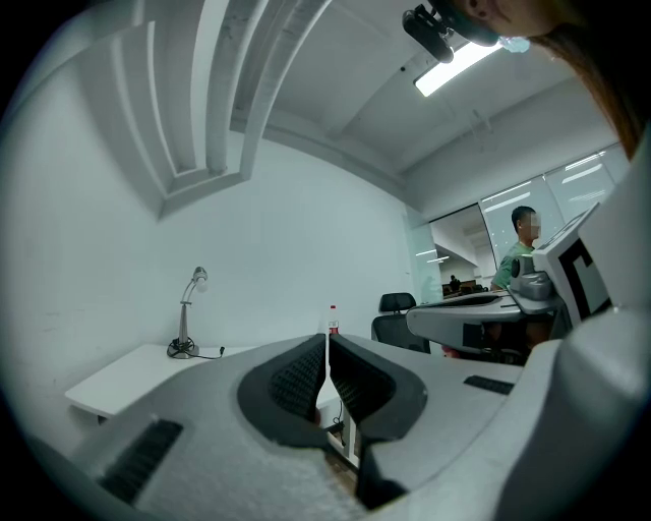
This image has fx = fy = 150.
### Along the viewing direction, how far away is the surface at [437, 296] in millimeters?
1957 millimetres

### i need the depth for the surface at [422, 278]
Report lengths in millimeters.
1899 millimetres

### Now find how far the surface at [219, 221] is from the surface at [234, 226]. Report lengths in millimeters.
105 millimetres

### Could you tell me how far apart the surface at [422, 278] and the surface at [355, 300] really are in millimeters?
1274 millimetres

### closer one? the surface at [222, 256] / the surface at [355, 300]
The surface at [222, 256]

